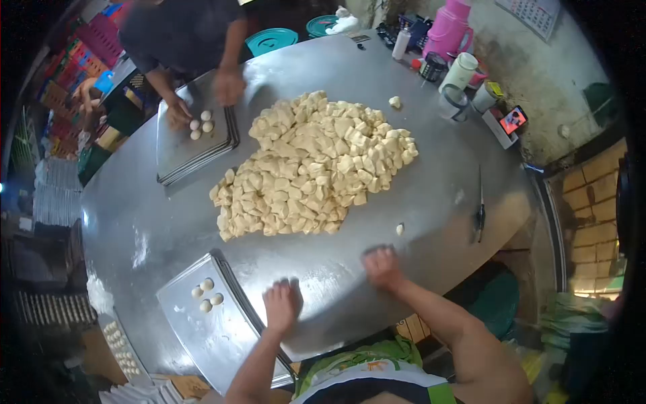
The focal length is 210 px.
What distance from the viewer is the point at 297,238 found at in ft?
1.922

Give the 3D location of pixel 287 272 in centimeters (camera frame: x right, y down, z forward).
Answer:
(-8.4, 19.3, 57.0)

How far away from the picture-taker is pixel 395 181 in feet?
1.969

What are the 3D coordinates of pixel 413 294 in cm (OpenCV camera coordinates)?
(24.4, 22.4, 44.6)

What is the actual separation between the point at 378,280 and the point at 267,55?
0.997 m

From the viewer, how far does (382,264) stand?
19.85 inches

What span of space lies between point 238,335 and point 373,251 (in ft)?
1.572

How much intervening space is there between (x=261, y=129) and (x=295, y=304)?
1.739 feet

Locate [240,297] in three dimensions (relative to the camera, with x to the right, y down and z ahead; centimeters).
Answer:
(-22.5, 27.2, 53.9)

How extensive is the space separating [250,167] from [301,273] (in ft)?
1.113

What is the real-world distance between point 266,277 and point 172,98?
0.795 metres

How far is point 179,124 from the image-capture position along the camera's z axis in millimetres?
610

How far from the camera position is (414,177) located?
60.1 cm

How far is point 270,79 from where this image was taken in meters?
0.697

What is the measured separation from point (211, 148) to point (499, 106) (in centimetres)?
119.1

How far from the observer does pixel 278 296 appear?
19.96 inches

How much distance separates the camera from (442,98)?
0.577 metres

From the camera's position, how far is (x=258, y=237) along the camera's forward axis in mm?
588
